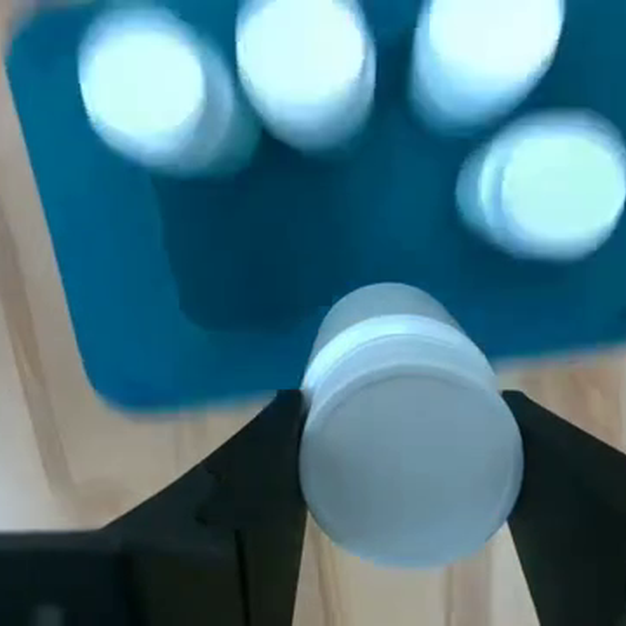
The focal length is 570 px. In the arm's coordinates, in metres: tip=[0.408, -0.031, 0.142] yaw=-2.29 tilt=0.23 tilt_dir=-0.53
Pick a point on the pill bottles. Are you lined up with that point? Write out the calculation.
Pill bottles: pixel (409, 442)
Going straight down, the gripper lands at: (402, 416)
Offset right in the picture ≈ -0.001 m
Offset up in the picture ≈ 0.002 m
Picture right, in the arm's axes = (cos(yaw), sin(yaw)) = (cos(-2.29), sin(-2.29)) = (-0.659, -0.752)
Picture up, in the arm's axes = (-sin(yaw), cos(yaw)) = (0.752, -0.659)
Move = offset right × picture right + offset up × picture up = -0.001 × (-0.659, -0.752) + 0.002 × (0.752, -0.659) = (0.002, -0.001) m
Target = tip + move = (0.408, -0.031) + (0.002, -0.001) = (0.410, -0.032) m
Distance to move = √(0.002² + (-0.001)²) = 0.002 m
Lined up (within 0.02 m)? 0.002 < 0.02, so yes
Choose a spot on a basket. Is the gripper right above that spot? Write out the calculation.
Basket: pixel (364, 261)
Going straight down, the gripper lands at: (402, 416)
Offset right in the picture ≈ -0.011 m
Offset up in the picture ≈ 0.028 m
Picture right, in the arm's axes = (cos(yaw), sin(yaw)) = (cos(-2.29), sin(-2.29)) = (-0.659, -0.752)
Picture up, in the arm's axes = (-sin(yaw), cos(yaw)) = (0.752, -0.659)
Move = offset right × picture right + offset up × picture up = -0.011 × (-0.659, -0.752) + 0.028 × (0.752, -0.659) = (0.028, -0.010) m
Target = tip + move = (0.408, -0.031) + (0.028, -0.010) = (0.436, -0.041) m
Distance to move = √(0.028² + (-0.010)²) = 0.030 m
Lined up (within 0.02 m)? 0.030 ≥ 0.02, so no
